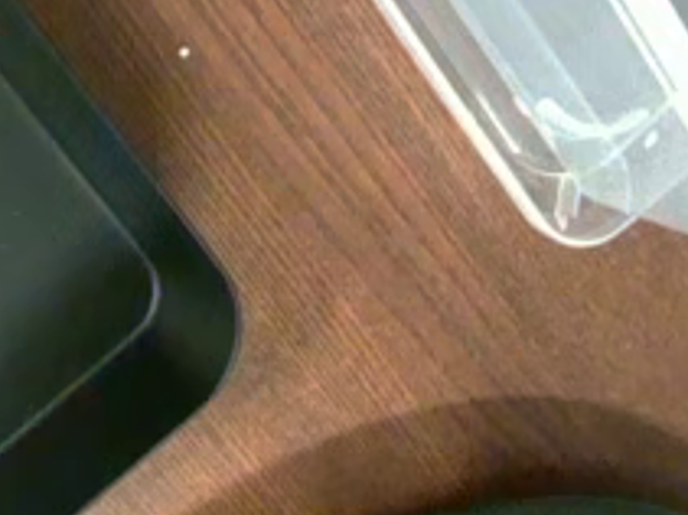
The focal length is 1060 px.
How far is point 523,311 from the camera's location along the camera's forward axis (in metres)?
0.342

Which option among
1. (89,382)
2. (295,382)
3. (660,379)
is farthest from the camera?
(660,379)

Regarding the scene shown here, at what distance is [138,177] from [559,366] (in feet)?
0.534

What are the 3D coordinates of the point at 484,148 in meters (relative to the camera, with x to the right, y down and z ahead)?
(0.041, -0.033, 0.321)

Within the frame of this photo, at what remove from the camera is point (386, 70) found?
306mm

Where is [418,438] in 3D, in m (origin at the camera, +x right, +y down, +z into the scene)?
(0.022, 0.056, 0.334)

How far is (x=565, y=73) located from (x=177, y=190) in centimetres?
11.4

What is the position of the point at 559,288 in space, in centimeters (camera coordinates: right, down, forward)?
(6.8, 1.0, 34.6)

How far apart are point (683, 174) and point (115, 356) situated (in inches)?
5.97

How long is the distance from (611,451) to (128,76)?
0.679ft

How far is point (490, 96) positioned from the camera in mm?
316

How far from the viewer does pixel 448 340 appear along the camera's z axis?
0.332 metres

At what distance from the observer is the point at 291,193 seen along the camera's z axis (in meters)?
0.300

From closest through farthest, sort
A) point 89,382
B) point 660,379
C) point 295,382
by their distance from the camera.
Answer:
point 89,382 → point 295,382 → point 660,379

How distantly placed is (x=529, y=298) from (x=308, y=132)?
94 millimetres

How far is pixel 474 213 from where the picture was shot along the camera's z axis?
327mm

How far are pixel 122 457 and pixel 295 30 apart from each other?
0.405ft

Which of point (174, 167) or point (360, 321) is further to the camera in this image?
point (360, 321)

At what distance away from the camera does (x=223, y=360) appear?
260 millimetres

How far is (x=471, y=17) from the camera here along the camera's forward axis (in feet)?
0.995

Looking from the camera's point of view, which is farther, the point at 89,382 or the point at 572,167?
the point at 572,167

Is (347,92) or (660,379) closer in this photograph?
(347,92)

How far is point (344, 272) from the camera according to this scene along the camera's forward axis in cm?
31.2
